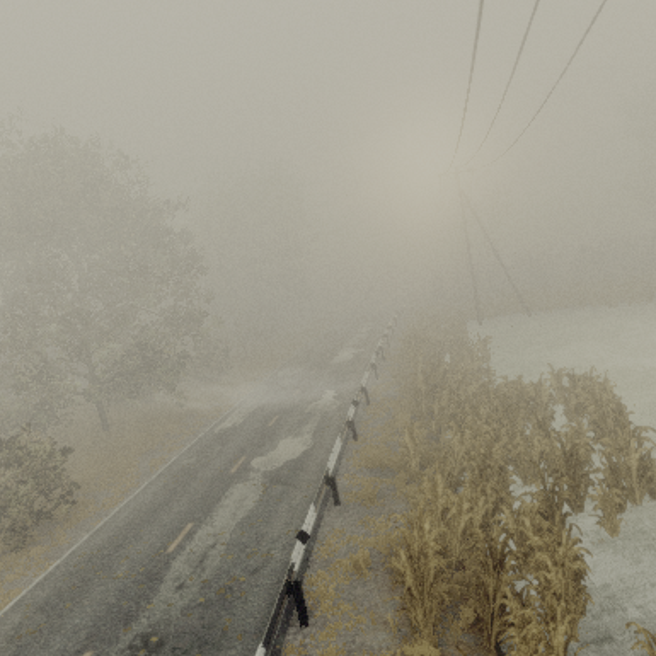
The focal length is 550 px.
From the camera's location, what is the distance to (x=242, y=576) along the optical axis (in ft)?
43.4

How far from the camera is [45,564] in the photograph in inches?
655

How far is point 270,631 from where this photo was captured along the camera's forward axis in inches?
399

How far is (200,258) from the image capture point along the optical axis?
105 ft

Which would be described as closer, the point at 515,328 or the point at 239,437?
the point at 239,437

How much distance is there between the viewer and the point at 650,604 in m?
10.6

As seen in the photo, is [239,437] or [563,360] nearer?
[239,437]

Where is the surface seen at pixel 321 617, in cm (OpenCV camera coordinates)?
(-15, 554, 1162)

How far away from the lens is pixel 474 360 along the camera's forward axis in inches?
1058

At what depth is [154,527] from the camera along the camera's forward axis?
16.9m

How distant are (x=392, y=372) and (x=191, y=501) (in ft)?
50.8

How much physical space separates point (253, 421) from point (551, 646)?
19.0m

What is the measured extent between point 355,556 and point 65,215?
70.6 ft

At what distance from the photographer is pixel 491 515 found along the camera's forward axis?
517 inches

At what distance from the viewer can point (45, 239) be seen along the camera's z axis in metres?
26.1

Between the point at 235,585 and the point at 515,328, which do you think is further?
the point at 515,328

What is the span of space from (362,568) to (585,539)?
5.00 metres

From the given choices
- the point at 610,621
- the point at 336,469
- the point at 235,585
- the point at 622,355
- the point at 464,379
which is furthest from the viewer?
the point at 622,355

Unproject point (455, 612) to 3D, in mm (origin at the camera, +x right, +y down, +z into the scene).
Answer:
(2356, 5154, 11017)

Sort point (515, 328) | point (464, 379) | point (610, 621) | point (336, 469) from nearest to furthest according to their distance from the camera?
1. point (610, 621)
2. point (336, 469)
3. point (464, 379)
4. point (515, 328)

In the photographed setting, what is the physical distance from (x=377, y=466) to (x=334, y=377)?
1424 centimetres

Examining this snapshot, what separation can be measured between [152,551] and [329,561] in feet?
16.5

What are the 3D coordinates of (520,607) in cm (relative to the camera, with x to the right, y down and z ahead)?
(314, 447, 973)
